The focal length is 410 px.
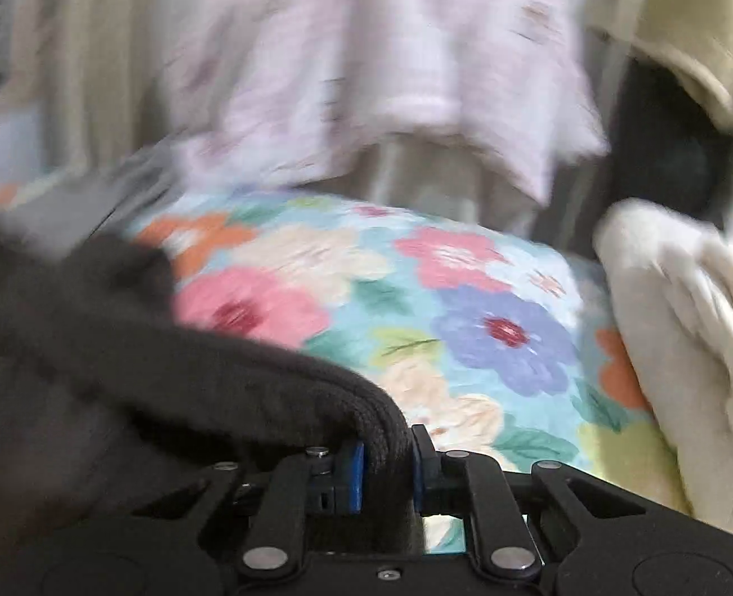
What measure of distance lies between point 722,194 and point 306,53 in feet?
2.834

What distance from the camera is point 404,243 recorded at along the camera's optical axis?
0.504m

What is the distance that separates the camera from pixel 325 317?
14.38 inches

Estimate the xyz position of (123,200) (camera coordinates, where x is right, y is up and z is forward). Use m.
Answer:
(-0.334, 0.141, 0.499)

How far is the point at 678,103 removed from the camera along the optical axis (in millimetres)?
607

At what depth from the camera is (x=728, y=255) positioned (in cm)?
26.0

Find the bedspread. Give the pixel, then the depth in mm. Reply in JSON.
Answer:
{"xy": [485, 334], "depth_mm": 378}

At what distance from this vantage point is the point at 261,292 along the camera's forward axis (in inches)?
15.11

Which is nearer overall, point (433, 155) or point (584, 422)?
point (584, 422)

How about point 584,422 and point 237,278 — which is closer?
point 584,422

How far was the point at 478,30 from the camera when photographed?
1.950 ft

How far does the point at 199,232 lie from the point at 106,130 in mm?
840

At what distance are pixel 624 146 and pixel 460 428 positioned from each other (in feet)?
2.369

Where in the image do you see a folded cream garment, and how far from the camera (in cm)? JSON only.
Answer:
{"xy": [721, 378], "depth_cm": 22.2}

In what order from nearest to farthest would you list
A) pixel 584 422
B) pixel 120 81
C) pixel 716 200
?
1. pixel 584 422
2. pixel 716 200
3. pixel 120 81

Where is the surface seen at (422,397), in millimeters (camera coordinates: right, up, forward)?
(41, -73, 302)

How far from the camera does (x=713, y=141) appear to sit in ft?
1.955

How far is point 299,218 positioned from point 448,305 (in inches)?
9.01

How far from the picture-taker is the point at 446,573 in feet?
0.168
